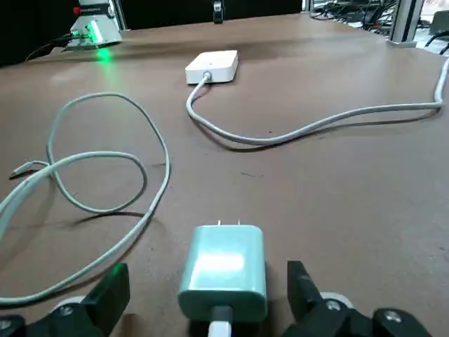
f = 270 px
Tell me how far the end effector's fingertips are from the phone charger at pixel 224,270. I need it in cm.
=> ~2.7 centimeters
